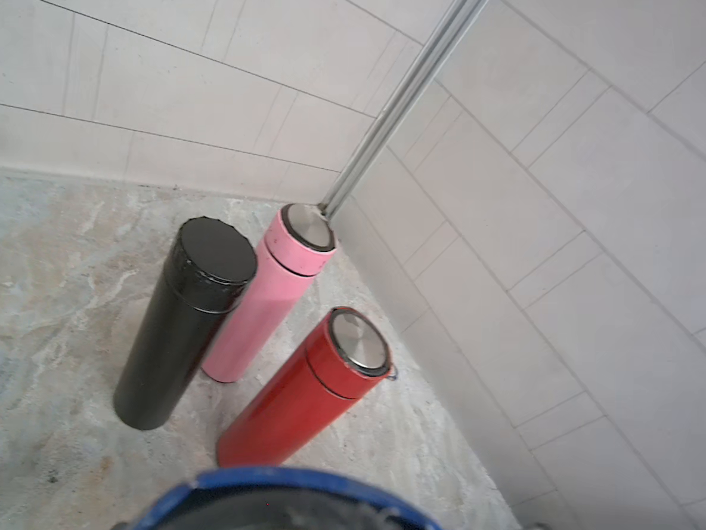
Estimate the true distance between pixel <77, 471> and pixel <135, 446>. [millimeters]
55 millimeters
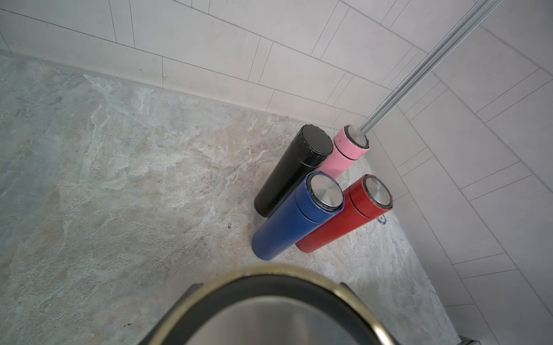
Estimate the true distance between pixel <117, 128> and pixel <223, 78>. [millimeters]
305 millimeters
